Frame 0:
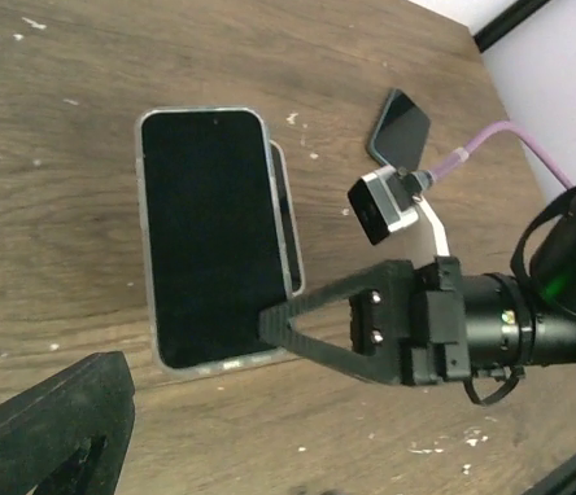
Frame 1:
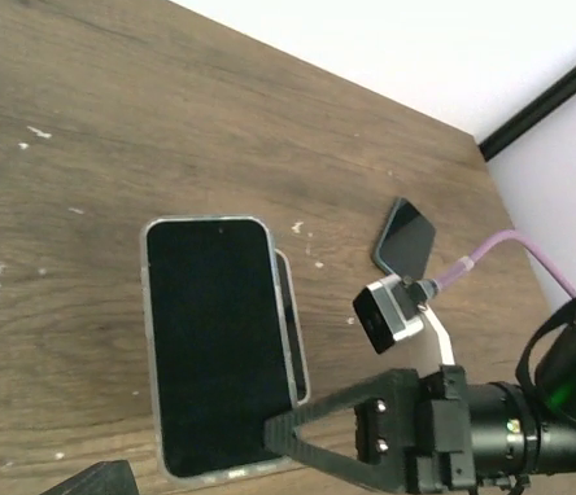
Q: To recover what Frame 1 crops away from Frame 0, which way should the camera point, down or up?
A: Down
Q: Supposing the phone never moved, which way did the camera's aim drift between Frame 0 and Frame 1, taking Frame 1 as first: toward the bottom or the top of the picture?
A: The bottom
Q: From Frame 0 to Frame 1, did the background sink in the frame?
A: Yes
